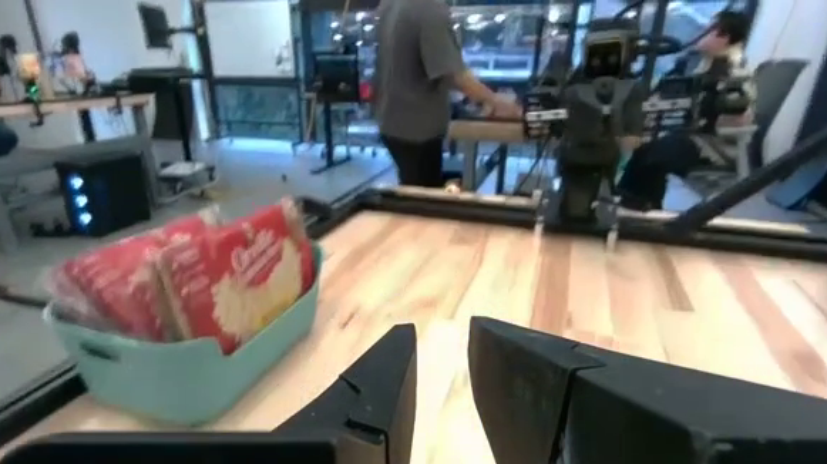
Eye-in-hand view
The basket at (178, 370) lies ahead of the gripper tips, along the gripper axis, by 15.9 cm.
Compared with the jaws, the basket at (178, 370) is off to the left.
